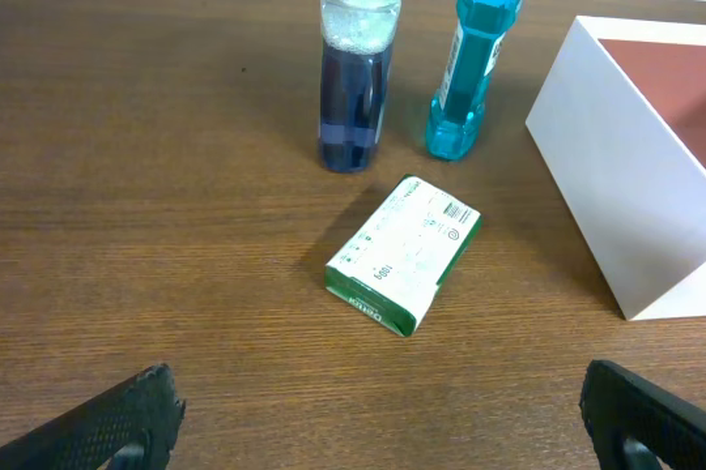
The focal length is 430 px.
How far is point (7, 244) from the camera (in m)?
0.236
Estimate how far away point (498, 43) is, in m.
0.253
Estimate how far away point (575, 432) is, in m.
0.211
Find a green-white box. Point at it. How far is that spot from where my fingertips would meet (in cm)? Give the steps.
Where the fingertips would meet: pixel (382, 386), depth ~ 9.5 cm
Green-white box: pixel (388, 269), depth ~ 22.5 cm
Ahead = object depth - fingertip depth = 22.5 - 9.5 = 13.0 cm
Right of the fingertips ~ 0.2 cm
Down from the fingertips ~ -1.6 cm
Distance = sqrt(ahead**2 + right**2 + down**2) = sqrt(13.0**2 + 0.2**2 + (-1.6)**2) = 13.1 cm
